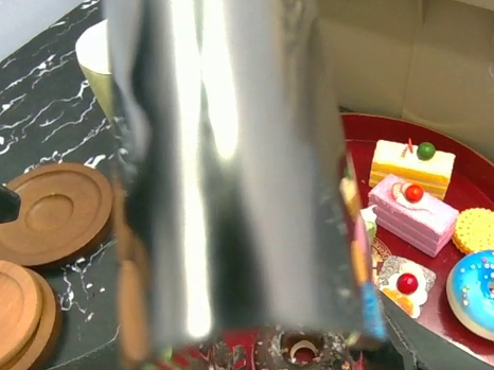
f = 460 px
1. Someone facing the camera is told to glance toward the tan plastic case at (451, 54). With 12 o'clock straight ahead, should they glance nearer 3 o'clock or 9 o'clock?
9 o'clock.
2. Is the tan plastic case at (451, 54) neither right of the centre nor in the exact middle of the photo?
No.
